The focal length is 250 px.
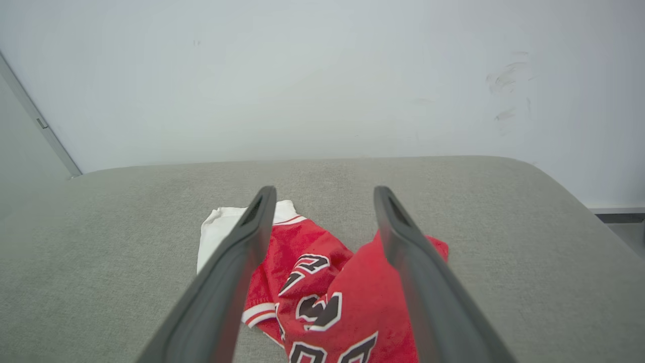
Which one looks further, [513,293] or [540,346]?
[513,293]

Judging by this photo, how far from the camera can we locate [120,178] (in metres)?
0.561

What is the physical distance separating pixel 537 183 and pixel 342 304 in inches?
16.59

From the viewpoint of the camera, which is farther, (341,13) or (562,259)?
(341,13)

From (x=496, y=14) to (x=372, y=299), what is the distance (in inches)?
24.68

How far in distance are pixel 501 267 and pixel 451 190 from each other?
0.480 feet

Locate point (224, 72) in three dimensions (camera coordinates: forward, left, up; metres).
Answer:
(0.631, 0.246, 0.275)

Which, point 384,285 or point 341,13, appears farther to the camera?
point 341,13

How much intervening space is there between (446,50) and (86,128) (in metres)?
1.096

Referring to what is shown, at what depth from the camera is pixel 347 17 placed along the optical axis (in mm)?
535

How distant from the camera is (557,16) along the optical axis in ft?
1.569

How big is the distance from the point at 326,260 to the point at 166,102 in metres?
0.712

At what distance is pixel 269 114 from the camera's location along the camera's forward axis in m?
0.677

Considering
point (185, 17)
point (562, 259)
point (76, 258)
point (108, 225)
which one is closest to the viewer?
point (562, 259)

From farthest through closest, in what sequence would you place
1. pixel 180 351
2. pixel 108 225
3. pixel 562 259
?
pixel 108 225 > pixel 562 259 > pixel 180 351

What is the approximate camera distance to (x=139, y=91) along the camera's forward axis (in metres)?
0.692

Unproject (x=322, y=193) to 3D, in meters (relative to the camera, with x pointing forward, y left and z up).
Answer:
(0.405, -0.003, -0.023)

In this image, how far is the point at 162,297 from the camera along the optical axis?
27.6cm

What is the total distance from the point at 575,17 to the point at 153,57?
38.82 inches

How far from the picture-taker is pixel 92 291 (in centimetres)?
29.1

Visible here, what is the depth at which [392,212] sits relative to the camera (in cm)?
9.1

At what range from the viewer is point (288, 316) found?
19.1cm

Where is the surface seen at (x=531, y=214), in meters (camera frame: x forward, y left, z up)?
(0.334, -0.297, -0.050)
